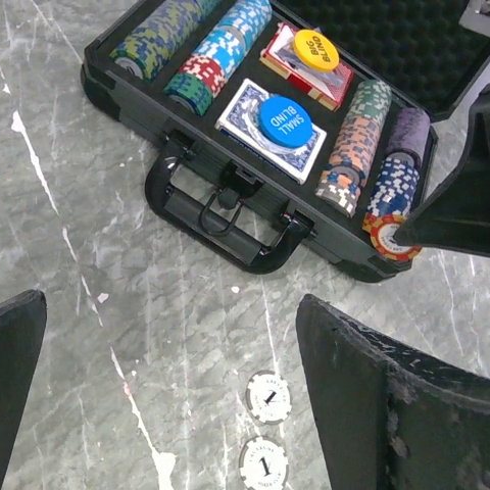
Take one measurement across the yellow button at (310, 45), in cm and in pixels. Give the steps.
Real span ≈ 5.0 cm
Opposite edges: (297, 32), (334, 69)
Span in pixels = √((334 - 297)² + (69 - 32)²) = 52 px
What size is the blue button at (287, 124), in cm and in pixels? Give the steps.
Real span ≈ 5.0 cm
Opposite edges: (261, 104), (308, 140)
Span in pixels = √((308 - 261)² + (140 - 104)²) = 59 px
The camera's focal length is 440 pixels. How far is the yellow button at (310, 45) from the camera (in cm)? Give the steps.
Distance = focal length × real span / span in pixels = 440 × 5.0 / 52 = 42.3 cm
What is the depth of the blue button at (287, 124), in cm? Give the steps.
Distance = focal length × real span / span in pixels = 440 × 5.0 / 59 = 37.3 cm
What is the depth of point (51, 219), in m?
0.343
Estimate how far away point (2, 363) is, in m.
0.114
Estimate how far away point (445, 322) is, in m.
0.445
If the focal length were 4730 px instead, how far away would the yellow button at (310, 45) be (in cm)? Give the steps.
Distance = focal length × real span / span in pixels = 4730 × 5.0 / 52 = 454.8 cm
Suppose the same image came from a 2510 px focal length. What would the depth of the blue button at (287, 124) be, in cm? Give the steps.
Distance = focal length × real span / span in pixels = 2510 × 5.0 / 59 = 212.7 cm
